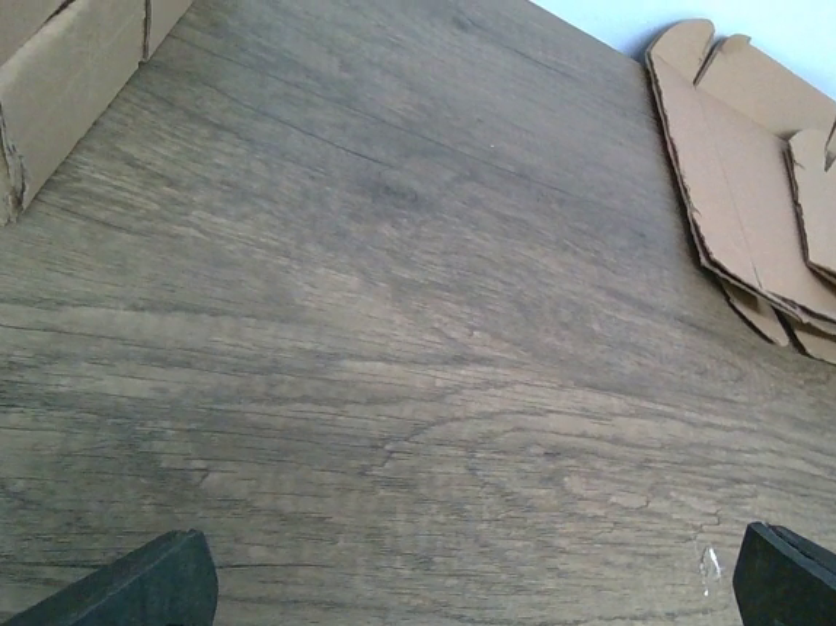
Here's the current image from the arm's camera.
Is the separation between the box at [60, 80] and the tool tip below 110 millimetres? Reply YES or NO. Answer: NO
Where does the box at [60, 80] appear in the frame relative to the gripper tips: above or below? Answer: above
